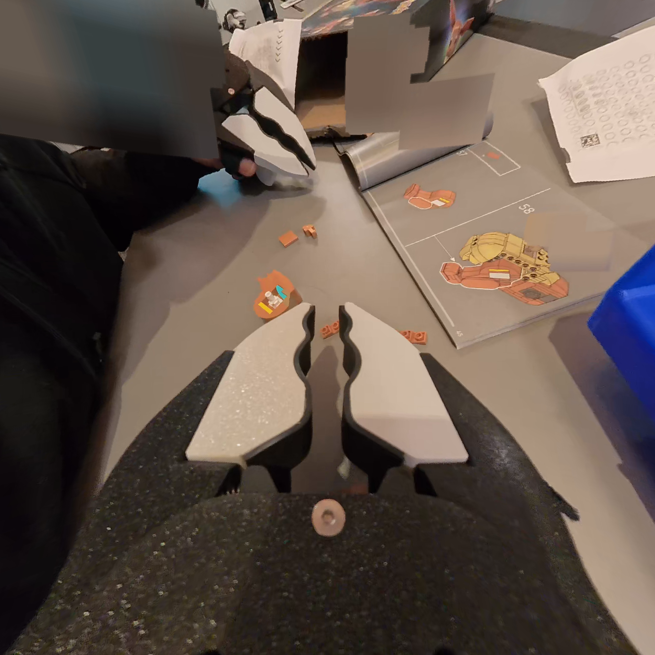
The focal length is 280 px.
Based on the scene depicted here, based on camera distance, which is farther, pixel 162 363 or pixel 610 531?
pixel 162 363

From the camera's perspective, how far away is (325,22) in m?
0.377

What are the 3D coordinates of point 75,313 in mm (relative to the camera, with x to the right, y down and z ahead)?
(-235, -14, 260)

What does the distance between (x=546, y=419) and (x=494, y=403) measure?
0.022m

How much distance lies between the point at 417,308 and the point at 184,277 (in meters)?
0.240

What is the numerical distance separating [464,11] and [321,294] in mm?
443

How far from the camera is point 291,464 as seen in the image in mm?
75

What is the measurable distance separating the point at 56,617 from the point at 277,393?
0.169 feet

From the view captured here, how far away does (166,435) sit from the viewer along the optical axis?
67mm

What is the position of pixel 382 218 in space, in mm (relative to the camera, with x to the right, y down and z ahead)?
(49, -97, 243)

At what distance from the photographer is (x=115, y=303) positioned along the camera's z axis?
12.18 inches

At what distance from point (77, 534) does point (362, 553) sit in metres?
0.230

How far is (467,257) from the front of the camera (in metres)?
0.197

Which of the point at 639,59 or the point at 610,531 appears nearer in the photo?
the point at 610,531

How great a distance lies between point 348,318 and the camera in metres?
0.114

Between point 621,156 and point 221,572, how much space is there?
32.6 cm

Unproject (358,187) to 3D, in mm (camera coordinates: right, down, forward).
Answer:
(33, -147, 288)

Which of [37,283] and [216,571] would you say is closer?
[216,571]

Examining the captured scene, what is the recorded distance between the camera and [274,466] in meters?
0.070

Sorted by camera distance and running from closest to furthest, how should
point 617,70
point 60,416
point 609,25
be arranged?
point 60,416
point 617,70
point 609,25

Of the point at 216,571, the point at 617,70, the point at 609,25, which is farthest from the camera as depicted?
the point at 609,25

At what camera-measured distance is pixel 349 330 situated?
4.15 inches

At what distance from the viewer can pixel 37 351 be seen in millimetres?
205
